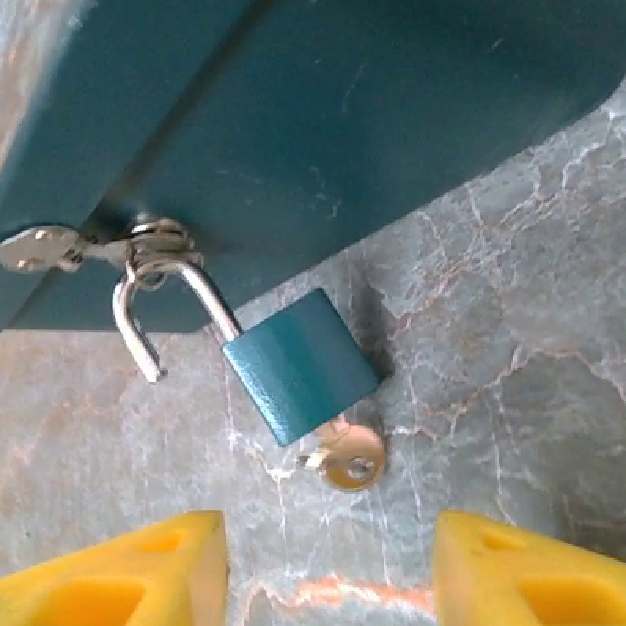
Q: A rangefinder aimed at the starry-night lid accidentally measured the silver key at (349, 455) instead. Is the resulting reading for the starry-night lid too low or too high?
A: too high
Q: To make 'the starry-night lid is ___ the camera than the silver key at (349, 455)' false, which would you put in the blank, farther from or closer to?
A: farther from
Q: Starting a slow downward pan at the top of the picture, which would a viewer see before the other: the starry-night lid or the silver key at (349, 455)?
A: the starry-night lid
